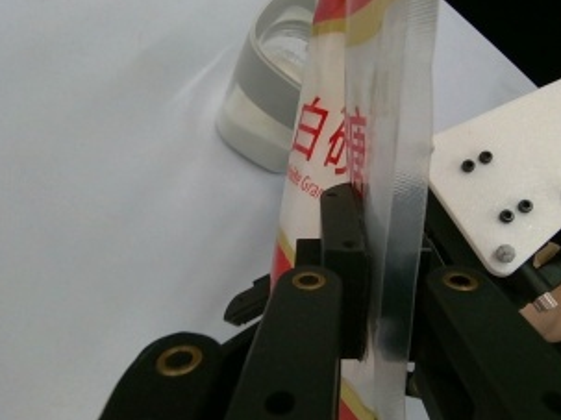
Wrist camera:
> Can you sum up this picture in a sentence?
My black gripper is holding a printed plastic bag above a pale surface, with a round grey-and-white container behind it.
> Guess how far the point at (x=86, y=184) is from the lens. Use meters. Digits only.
0.266
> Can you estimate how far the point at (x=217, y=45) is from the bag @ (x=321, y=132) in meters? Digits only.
0.226
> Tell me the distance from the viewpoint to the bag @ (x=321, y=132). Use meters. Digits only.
0.140
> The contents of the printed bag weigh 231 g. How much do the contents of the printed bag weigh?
The contents of the printed bag weigh 231 g.
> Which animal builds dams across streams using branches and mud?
The beaver
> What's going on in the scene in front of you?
I have a plastic bag with red Chinese characters between my black gripper fingers. Behind it, a round container with a grey upper part sits on a pale, plain surface. On the right there is a white plate with dark screws, and the top right corner is dark.
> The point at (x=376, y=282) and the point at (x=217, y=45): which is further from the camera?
point at (x=217, y=45)
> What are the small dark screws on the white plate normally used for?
Fastening parts together
